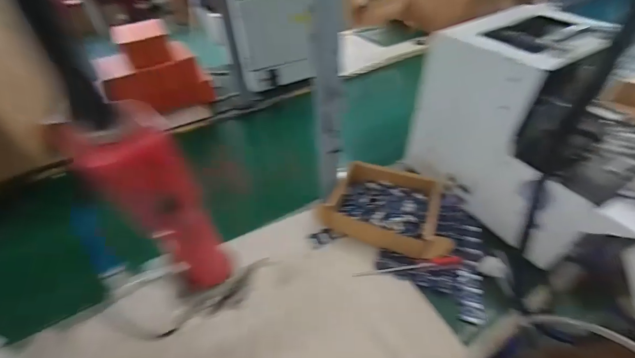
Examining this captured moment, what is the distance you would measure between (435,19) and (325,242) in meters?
0.931

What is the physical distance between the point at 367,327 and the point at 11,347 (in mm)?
459

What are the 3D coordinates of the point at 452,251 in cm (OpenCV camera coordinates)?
(20.8, 11.1, 46.1)

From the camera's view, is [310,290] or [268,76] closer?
[310,290]

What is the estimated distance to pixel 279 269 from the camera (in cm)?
44.8

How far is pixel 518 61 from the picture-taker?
360 mm

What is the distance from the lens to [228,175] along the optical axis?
0.777 meters

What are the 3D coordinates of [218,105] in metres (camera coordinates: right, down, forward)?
(-0.272, -0.203, 0.828)

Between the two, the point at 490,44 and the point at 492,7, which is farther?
the point at 492,7

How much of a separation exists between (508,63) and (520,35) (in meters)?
0.095

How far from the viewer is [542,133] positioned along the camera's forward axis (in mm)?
454

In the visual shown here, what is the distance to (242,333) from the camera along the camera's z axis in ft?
1.325

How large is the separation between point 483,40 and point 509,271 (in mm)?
342

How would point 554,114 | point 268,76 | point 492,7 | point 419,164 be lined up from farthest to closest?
point 492,7, point 268,76, point 419,164, point 554,114

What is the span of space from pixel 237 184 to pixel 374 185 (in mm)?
389

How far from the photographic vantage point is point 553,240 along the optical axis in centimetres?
41.7

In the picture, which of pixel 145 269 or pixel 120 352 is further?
pixel 120 352

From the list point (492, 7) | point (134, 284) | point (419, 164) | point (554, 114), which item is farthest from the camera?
point (492, 7)

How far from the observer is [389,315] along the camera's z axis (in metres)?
0.455

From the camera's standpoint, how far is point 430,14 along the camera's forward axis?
104.7 centimetres

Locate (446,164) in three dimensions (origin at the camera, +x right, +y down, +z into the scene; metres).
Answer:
(0.224, -0.025, 0.523)

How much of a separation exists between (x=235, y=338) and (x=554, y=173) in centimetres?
51.1

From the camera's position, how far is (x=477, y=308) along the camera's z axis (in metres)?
0.415
